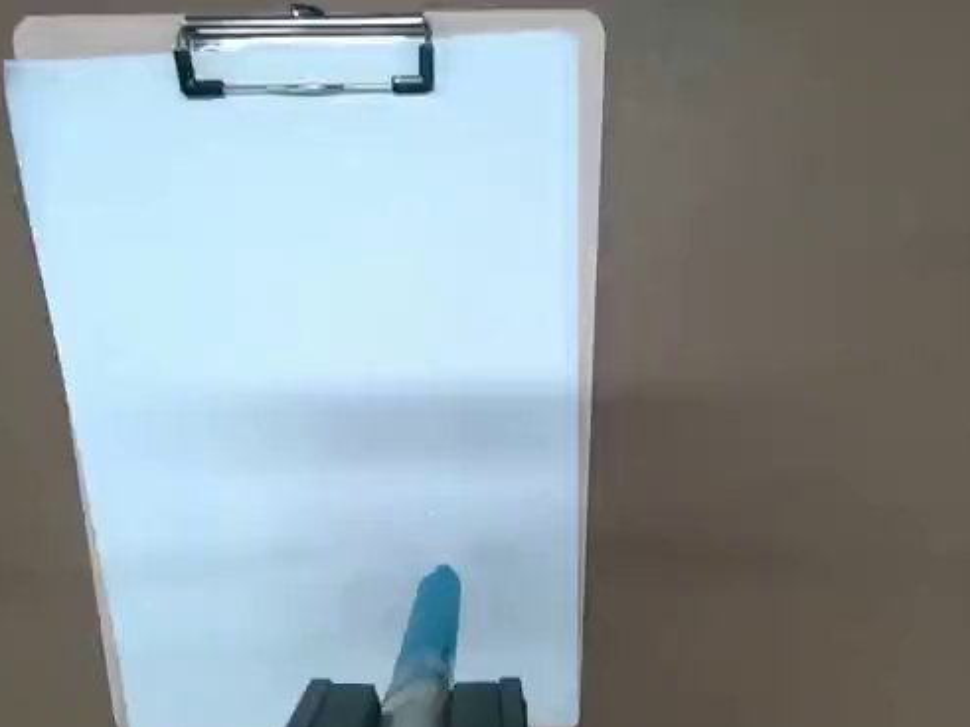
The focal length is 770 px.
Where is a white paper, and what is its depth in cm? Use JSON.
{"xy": [313, 303], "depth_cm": 30.9}
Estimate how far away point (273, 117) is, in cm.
28.9
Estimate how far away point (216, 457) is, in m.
0.328
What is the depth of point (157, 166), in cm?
29.4
